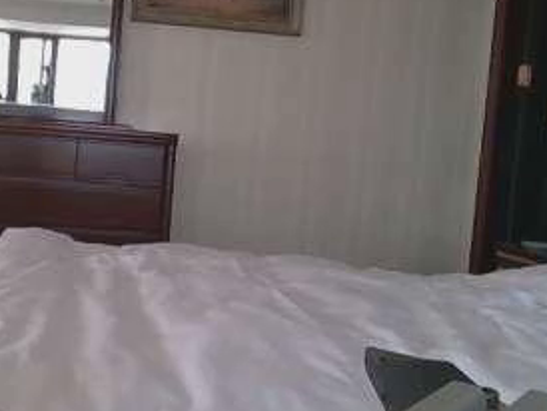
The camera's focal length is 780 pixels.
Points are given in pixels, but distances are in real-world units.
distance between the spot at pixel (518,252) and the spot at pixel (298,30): 5.1 feet.
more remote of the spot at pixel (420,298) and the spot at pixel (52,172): The spot at pixel (52,172).
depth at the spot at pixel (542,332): 4.2 feet.
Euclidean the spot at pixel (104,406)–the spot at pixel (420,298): 2.9 feet.
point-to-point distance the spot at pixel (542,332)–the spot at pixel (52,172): 7.1 feet.
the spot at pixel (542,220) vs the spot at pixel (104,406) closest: The spot at pixel (104,406).
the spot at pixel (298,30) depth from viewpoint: 12.2 feet.
